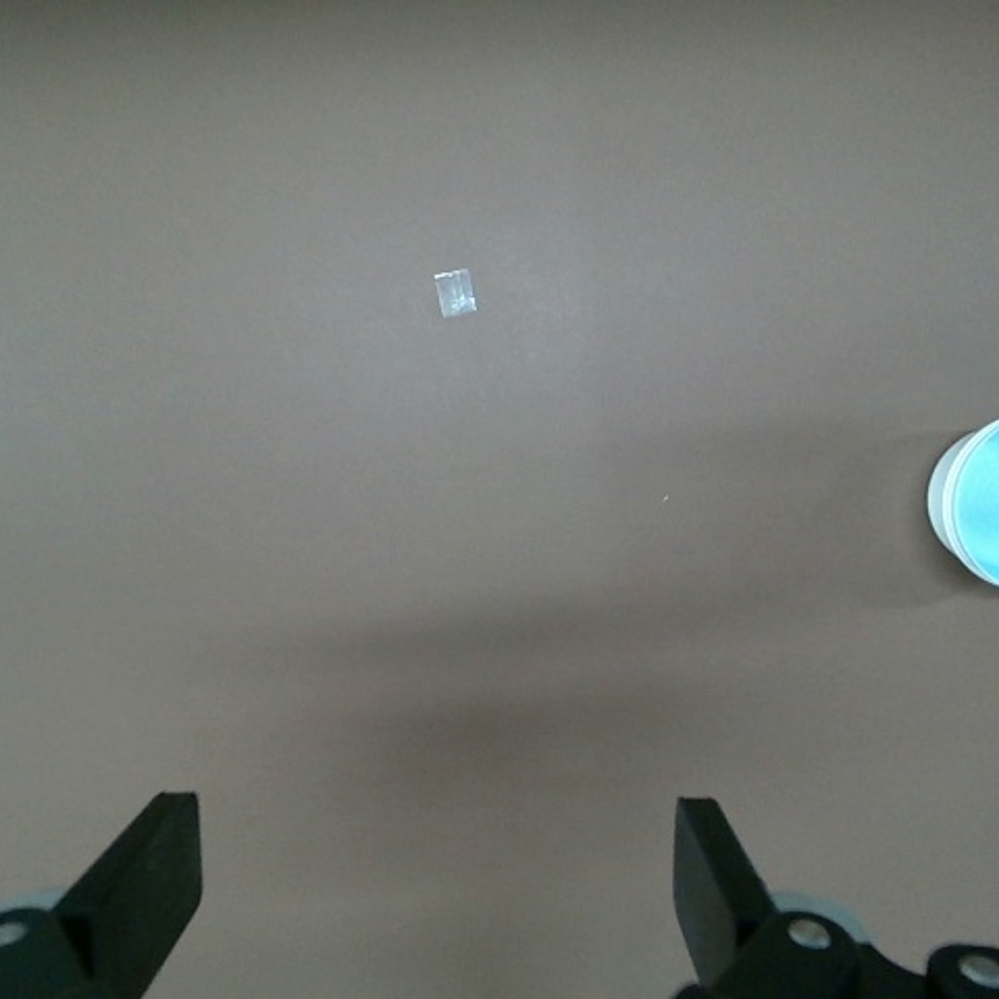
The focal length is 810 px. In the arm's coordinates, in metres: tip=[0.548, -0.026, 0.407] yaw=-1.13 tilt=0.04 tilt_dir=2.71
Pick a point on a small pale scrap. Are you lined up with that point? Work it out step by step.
Small pale scrap: at (454, 286)
Spot straight below the gripper: (496, 530)
Offset right in the picture ≈ -0.025 m
Offset up in the picture ≈ 0.167 m
Picture right, in the arm's axes = (cos(yaw), sin(yaw)) = (cos(-1.13), sin(-1.13)) = (0.427, -0.904)
Picture up, in the arm's axes = (-sin(yaw), cos(yaw)) = (0.904, 0.427)
Move = offset right × picture right + offset up × picture up = -0.025 × (0.427, -0.904) + 0.167 × (0.904, 0.427) = (0.140, 0.094) m
New position = tip + move = (0.548, -0.026) + (0.140, 0.094) = (0.688, 0.068) m
Length of the move = √(0.140² + 0.094²) = 0.169 m
Lined up (within 0.02 m)? 0.169 ≥ 0.02, so no
